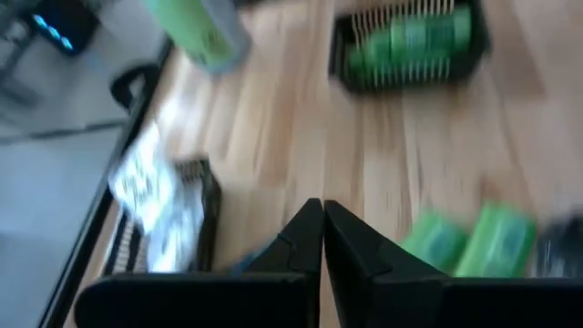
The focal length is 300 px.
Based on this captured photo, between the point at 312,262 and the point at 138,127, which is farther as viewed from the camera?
the point at 138,127

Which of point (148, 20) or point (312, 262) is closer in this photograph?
point (312, 262)

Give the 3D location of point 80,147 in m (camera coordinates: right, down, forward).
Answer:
(-1.619, -0.149, 2.220)

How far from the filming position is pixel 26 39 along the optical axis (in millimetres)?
3155

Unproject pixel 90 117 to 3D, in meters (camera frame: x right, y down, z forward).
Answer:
(-1.649, -0.396, 2.374)

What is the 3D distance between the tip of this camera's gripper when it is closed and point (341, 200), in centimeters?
20.4

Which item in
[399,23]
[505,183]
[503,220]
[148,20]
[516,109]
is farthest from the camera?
[148,20]

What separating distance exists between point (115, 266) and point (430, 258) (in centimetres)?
31.5

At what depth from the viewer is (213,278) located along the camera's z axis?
0.035 metres

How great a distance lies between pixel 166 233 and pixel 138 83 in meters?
0.363

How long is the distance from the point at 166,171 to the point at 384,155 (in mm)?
232

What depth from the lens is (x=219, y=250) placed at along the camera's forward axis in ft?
1.091

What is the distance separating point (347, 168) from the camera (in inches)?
12.76

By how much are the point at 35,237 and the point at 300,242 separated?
253.0 centimetres

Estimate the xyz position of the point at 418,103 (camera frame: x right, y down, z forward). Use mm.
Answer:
(140, -71, 330)

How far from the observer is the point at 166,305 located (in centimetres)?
3.4

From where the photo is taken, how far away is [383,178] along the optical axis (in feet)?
0.998

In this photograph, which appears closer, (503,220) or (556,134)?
(503,220)

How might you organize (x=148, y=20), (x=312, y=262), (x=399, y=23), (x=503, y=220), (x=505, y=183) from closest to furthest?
(x=312, y=262), (x=503, y=220), (x=505, y=183), (x=399, y=23), (x=148, y=20)

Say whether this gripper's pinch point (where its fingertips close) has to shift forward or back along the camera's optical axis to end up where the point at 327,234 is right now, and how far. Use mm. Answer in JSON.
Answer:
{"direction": "back", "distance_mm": 21}

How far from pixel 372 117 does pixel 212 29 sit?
0.883 feet

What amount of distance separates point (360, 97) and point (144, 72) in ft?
1.299

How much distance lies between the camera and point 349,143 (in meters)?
0.338

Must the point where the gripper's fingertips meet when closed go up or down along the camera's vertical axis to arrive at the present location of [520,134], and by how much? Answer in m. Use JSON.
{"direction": "up", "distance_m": 0.050}

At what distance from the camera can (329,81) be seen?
39.4cm

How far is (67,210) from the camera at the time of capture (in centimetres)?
190.8

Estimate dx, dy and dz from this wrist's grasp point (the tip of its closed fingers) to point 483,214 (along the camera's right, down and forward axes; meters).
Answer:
(0.145, 0.020, 0.130)
